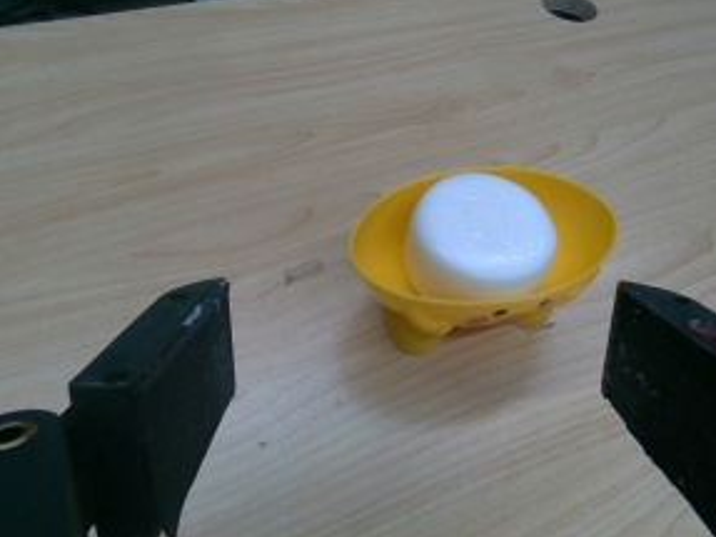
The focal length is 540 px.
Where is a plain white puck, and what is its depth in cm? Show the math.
Location: (482, 233)
Edges: (410, 236), (557, 236)
Size in the image = 557 − 410 = 147 px
Physical size ≈ 6.3 cm
Distance = focal length × physical size / size in the image = 540 × 6.3 / 147 = 23.1 cm
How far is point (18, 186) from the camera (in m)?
0.303
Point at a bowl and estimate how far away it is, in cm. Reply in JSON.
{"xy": [585, 218], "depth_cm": 26.0}
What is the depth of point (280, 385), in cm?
25.0
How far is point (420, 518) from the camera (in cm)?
22.4
